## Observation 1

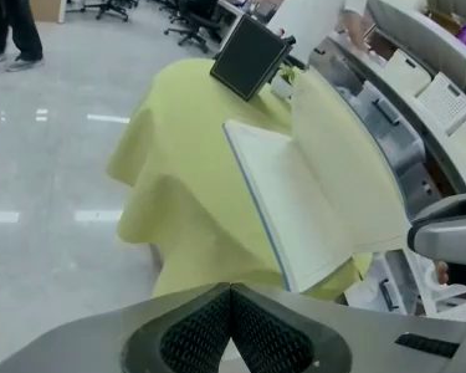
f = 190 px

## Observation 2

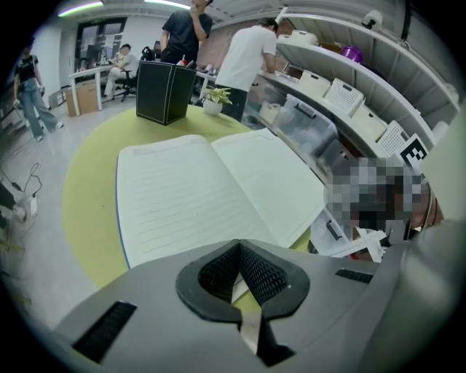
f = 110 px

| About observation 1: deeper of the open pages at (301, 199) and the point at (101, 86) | point at (101, 86) |
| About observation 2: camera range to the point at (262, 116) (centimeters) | 96.8 |
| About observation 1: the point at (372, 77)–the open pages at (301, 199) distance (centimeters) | 130.4 |
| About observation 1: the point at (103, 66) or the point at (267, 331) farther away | point at (103, 66) |
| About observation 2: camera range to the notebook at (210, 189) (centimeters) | 13.1 |
